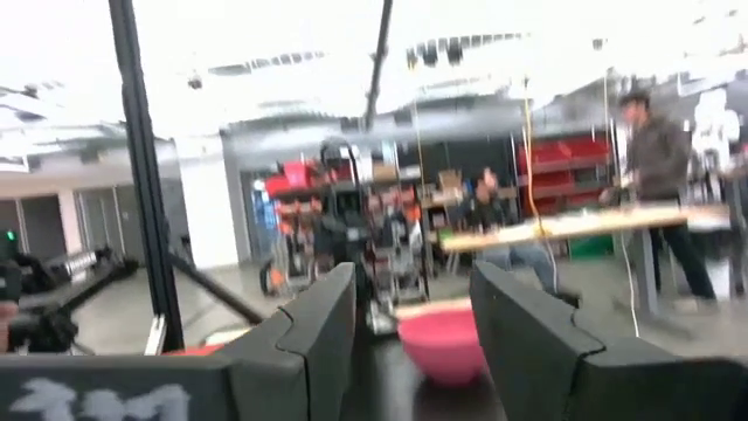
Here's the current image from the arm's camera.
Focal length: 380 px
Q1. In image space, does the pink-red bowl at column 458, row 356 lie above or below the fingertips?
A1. Below.

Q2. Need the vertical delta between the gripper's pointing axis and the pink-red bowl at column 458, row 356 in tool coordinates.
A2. Down by 0.304m.

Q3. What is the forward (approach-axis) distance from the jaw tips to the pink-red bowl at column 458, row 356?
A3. 0.310m.

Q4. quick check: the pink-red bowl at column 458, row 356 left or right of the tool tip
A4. Right.

